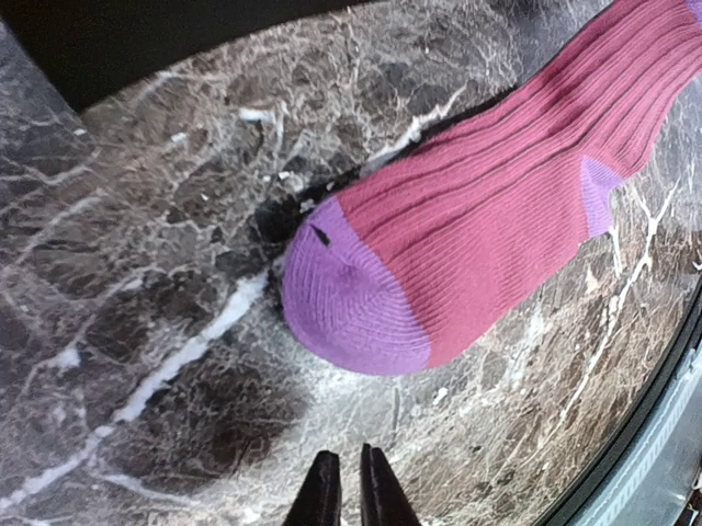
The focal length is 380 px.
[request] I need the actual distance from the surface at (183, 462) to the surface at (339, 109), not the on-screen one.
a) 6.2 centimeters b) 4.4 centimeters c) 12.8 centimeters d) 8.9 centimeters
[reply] c
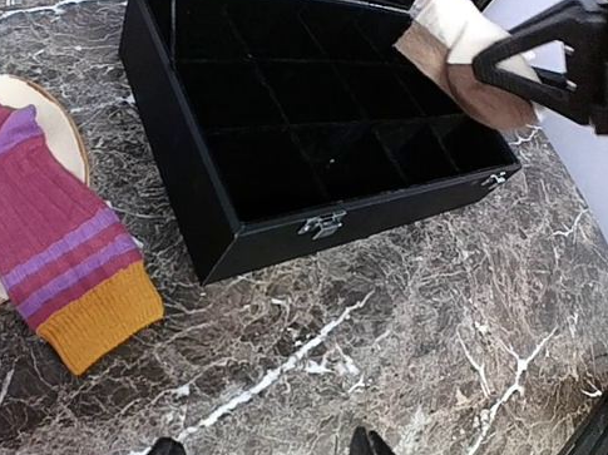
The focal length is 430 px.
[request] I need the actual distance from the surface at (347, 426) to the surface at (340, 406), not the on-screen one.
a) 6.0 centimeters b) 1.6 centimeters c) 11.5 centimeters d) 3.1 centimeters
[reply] b
